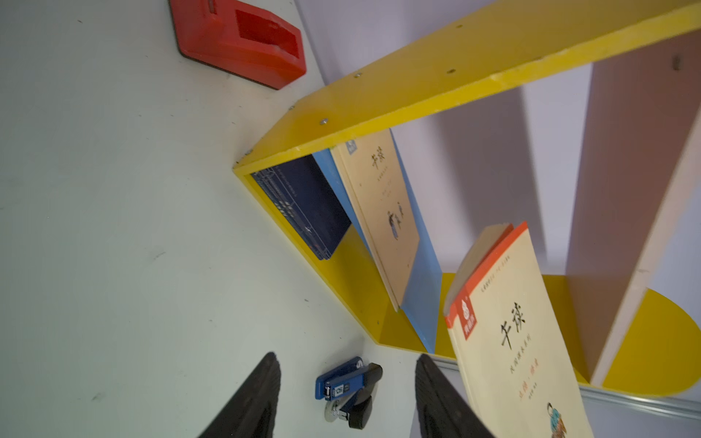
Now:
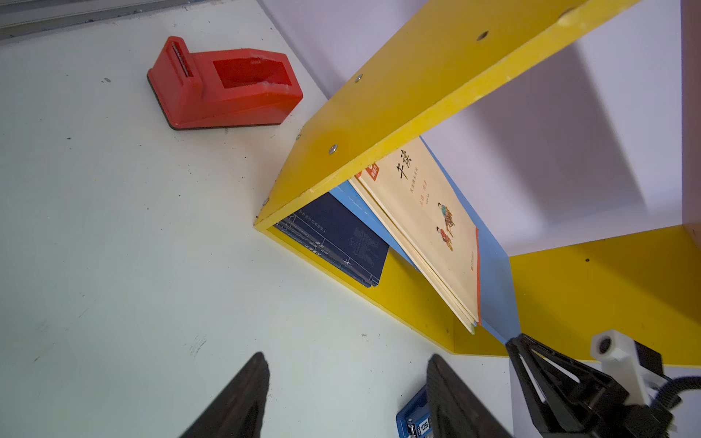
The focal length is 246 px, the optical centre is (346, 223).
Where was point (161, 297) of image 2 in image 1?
[133, 199]
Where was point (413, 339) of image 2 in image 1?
[347, 319]
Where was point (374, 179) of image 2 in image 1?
[350, 154]
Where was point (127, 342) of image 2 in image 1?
[91, 226]
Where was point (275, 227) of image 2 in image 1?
[252, 176]
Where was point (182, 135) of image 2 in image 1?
[188, 64]
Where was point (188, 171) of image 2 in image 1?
[185, 98]
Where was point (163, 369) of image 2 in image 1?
[120, 263]
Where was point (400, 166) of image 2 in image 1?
[374, 157]
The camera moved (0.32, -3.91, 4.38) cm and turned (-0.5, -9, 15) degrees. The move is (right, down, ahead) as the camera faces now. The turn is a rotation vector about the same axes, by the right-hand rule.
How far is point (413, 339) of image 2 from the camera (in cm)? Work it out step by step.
Same point in image 1: (347, 319)
Lens distortion: small, but non-square pixels can throw off triangulation
Depth by eye ≈ 48.0 cm
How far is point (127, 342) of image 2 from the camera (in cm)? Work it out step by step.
Same point in image 1: (91, 226)
Lens distortion: small, but non-square pixels can throw off triangulation
Depth by eye ≈ 20.6 cm
